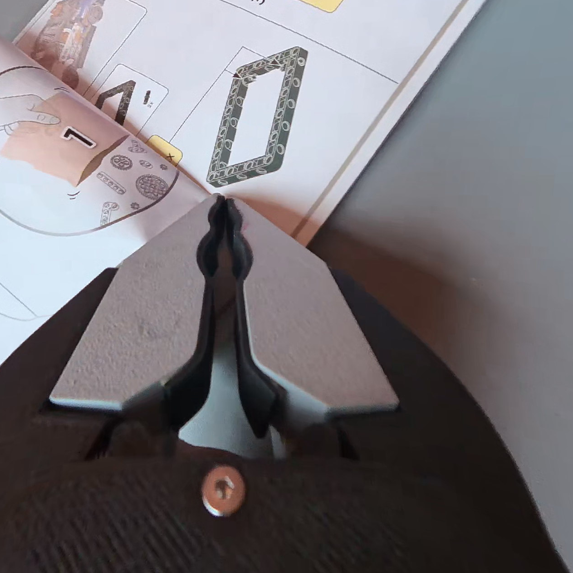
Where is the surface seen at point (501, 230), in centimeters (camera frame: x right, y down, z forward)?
(7.7, -2.2, 14.9)

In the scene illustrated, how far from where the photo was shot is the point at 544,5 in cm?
15.8

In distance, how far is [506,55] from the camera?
0.156 meters

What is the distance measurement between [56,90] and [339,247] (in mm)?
133

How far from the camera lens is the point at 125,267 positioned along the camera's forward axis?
0.296 feet

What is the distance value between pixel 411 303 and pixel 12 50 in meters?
0.195

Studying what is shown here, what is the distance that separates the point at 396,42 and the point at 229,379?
15.7 centimetres

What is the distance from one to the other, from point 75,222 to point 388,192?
0.122 m

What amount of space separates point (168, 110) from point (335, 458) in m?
0.154

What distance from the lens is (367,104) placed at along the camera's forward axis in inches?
5.96

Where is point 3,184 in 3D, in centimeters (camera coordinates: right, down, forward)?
(-10.7, -3.8, 11.9)

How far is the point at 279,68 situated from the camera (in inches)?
6.06

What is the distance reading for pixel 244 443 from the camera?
0.143 meters

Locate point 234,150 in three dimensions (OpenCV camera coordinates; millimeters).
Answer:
(-23, -60, 152)

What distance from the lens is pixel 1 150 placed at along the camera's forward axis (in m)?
0.118

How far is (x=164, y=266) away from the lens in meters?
0.092

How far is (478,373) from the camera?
0.473 feet

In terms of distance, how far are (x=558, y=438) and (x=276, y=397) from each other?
0.114 metres
